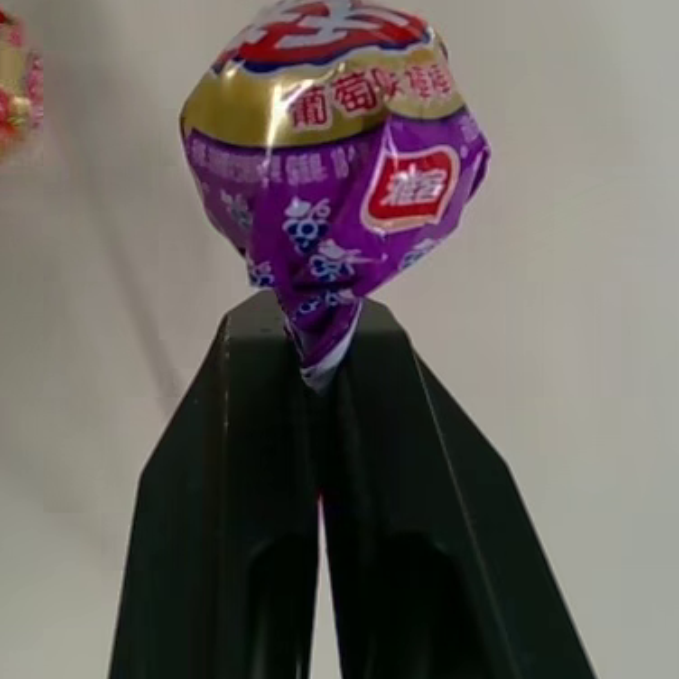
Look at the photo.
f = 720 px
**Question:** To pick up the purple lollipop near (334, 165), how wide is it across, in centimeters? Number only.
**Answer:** 2.8

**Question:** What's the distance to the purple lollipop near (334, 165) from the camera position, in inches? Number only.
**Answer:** 2.6

